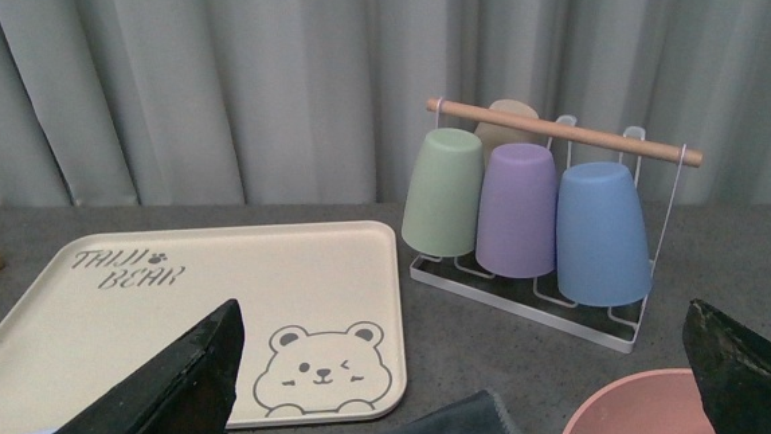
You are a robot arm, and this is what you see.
**Which sits closer to the frame's right border: the green cup at pixel x=442, y=200 or the blue cup at pixel x=603, y=259?**
the blue cup

**For the quickest grab of the blue cup at pixel x=603, y=259, should the gripper parked at the right or left edge of the picture be used?**
right

**Starting a slow downward pan at the top of the picture, which would a viewer see before the other: the purple cup at pixel x=520, y=180 or the blue cup at pixel x=603, y=259?**
the purple cup

